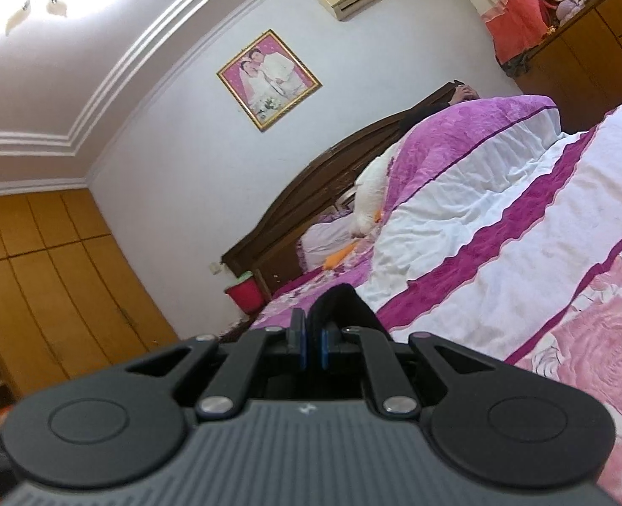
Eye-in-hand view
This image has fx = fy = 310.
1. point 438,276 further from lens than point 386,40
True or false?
false
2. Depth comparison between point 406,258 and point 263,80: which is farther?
point 263,80
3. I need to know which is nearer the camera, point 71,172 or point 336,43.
point 336,43
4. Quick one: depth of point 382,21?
1.82 m
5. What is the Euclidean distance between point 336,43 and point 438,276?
2.08 m
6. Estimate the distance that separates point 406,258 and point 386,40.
1.95 m
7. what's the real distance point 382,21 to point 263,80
1.02 m
